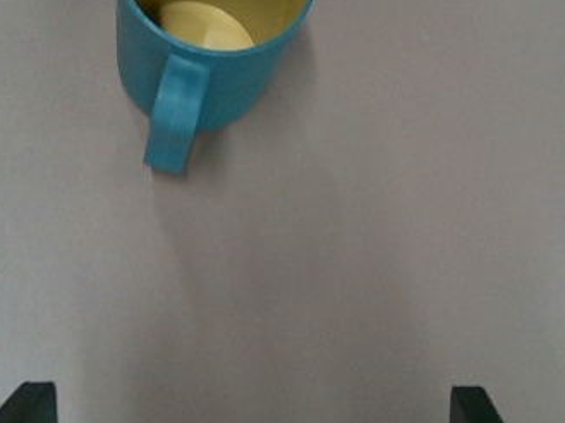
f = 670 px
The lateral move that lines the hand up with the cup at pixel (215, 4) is 0.032 m to the left.
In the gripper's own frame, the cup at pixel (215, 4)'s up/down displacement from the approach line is 0.119 m up.
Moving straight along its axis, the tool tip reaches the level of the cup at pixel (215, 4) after 0.187 m.
